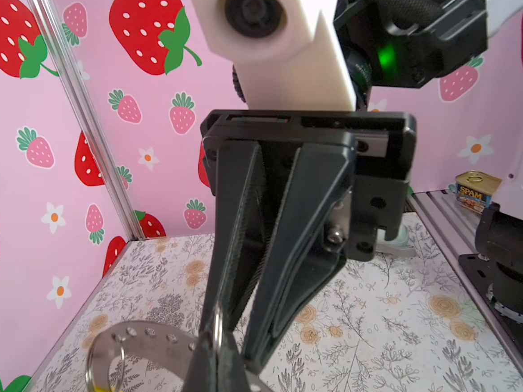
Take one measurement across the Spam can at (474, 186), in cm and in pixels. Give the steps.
Real size ≈ 7.3 cm
Opposite edges: (465, 206), (482, 172)
Size in pixels = √((482 - 465)² + (206 - 172)²) = 38 px
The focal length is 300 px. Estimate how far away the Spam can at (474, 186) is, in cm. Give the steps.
Distance = focal length · real size / size in pixels = 300 · 7.3 / 38 = 57.6 cm
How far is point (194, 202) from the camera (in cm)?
83.3
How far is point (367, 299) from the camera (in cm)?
49.1
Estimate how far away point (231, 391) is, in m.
0.069
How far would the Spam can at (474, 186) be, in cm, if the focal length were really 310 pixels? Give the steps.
Distance = focal length · real size / size in pixels = 310 · 7.3 / 38 = 59.6 cm
